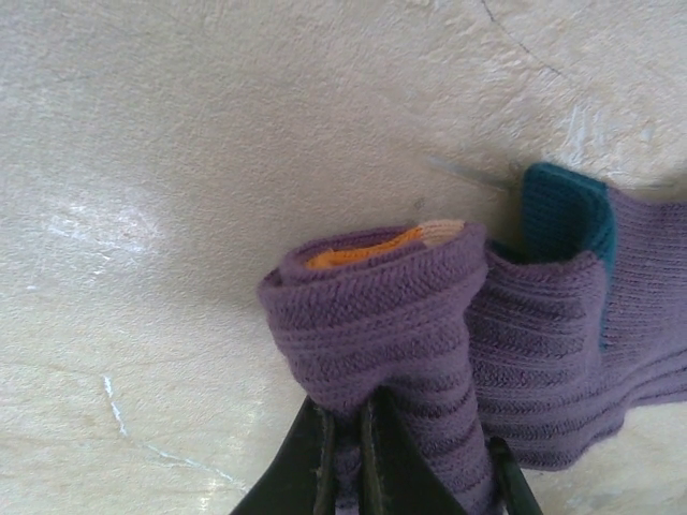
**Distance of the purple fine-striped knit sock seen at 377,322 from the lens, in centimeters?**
Approximately 7.8 centimeters.

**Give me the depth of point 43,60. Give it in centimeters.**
Approximately 7.5 centimeters.

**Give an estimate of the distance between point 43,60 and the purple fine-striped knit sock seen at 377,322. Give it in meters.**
Approximately 0.077 meters.

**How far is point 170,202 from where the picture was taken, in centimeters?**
Approximately 9.1 centimeters.

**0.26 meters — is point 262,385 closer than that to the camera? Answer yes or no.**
Yes.

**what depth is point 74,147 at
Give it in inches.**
Approximately 3.2 inches.

